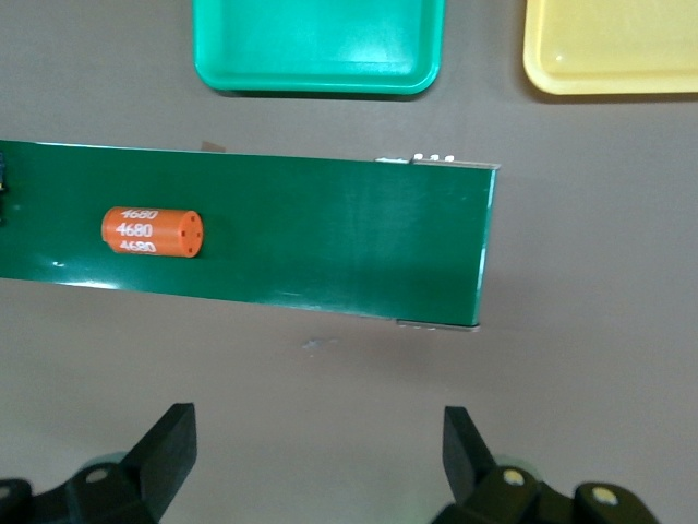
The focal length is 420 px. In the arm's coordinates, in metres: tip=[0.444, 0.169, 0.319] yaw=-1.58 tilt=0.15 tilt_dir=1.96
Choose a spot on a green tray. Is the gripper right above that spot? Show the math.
Green tray: at (343, 46)
Going straight down, the gripper lands at: (373, 280)
Error right in the image ≈ -0.036 m
Error up in the image ≈ 0.236 m
Image right, in the arm's axes = (cos(yaw), sin(yaw)) = (cos(-1.58), sin(-1.58)) = (-0.009, -1.000)
Image up, in the arm's axes = (-sin(yaw), cos(yaw)) = (1.000, -0.009)
Move = error right * image right + error up * image up = -0.036 * (-0.009, -1.000) + 0.236 * (1.000, -0.009) = (0.236, 0.034) m
Target = tip + move = (0.444, 0.169) + (0.236, 0.034) = (0.680, 0.203) m
Distance to move = sqrt(0.236^2 + 0.034^2) = 0.238 m
Lined up (within 0.02 m)? 0.238 >= 0.02, so no
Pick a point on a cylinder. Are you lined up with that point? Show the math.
Cylinder: at (132, 229)
Going straight down, the gripper lands at: (373, 280)
Error right in the image ≈ -0.227 m
Error up in the image ≈ 0.053 m
Image right, in the arm's axes = (cos(yaw), sin(yaw)) = (cos(-1.58), sin(-1.58)) = (-0.009, -1.000)
Image up, in the arm's axes = (-sin(yaw), cos(yaw)) = (1.000, -0.009)
Move = error right * image right + error up * image up = -0.227 * (-0.009, -1.000) + 0.053 * (1.000, -0.009) = (0.055, 0.227) m
Target = tip + move = (0.444, 0.169) + (0.055, 0.227) = (0.499, 0.396) m
Distance to move = sqrt(0.055^2 + 0.227^2) = 0.234 m
Lined up (within 0.02 m)? 0.234 >= 0.02, so no
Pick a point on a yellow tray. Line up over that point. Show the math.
Yellow tray: at (585, 46)
Going straight down, the gripper lands at: (373, 280)
Error right in the image ≈ 0.203 m
Error up in the image ≈ 0.224 m
Image right, in the arm's axes = (cos(yaw), sin(yaw)) = (cos(-1.58), sin(-1.58)) = (-0.009, -1.000)
Image up, in the arm's axes = (-sin(yaw), cos(yaw)) = (1.000, -0.009)
Move = error right * image right + error up * image up = 0.203 * (-0.009, -1.000) + 0.224 * (1.000, -0.009) = (0.222, -0.205) m
Target = tip + move = (0.444, 0.169) + (0.222, -0.205) = (0.666, -0.036) m
Distance to move = sqrt(0.222^2 + (-0.205)^2) = 0.302 m
Lined up to begin with (within 0.02 m)? 0.302 >= 0.02, so no
